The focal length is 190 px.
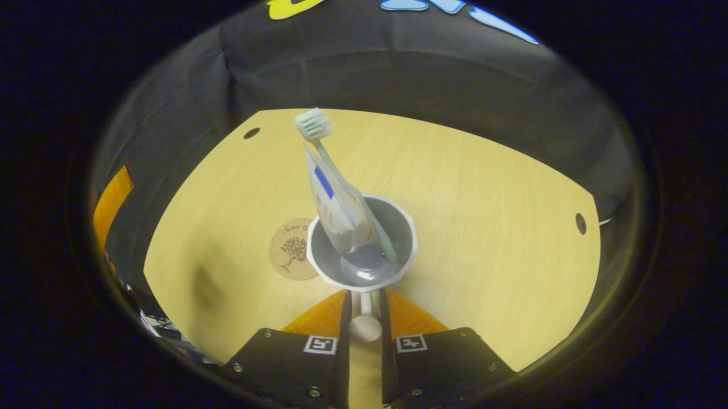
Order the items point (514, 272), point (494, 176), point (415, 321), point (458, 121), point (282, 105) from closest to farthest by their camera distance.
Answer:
point (415, 321) → point (514, 272) → point (494, 176) → point (458, 121) → point (282, 105)

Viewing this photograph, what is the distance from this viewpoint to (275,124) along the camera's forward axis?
377 mm

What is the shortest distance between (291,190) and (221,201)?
15.0cm

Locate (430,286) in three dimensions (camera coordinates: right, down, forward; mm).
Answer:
(80, 80, 187)

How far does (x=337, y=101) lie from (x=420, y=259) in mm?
558

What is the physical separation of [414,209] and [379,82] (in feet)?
1.334

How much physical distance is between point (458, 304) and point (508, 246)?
0.377 feet

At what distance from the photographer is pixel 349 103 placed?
1.492ft

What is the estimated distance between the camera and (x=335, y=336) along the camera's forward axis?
7.7cm

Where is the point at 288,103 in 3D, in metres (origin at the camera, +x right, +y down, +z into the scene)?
(-0.285, -0.543, 0.574)

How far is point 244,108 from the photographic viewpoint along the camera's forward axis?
64.7 cm

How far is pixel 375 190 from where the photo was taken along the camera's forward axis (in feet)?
0.832

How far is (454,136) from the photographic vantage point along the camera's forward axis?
308 mm

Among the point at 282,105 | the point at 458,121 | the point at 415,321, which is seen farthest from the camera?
the point at 282,105

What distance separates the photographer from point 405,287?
0.622 ft

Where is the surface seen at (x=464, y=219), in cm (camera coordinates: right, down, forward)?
(14.0, -0.4, 22.1)

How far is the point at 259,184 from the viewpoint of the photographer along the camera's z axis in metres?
0.276

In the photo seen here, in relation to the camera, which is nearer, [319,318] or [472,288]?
[319,318]

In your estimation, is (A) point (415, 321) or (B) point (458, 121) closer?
(A) point (415, 321)

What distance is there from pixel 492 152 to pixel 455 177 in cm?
14.3

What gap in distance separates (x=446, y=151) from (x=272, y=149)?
32.9cm

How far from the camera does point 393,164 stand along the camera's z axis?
0.907 ft
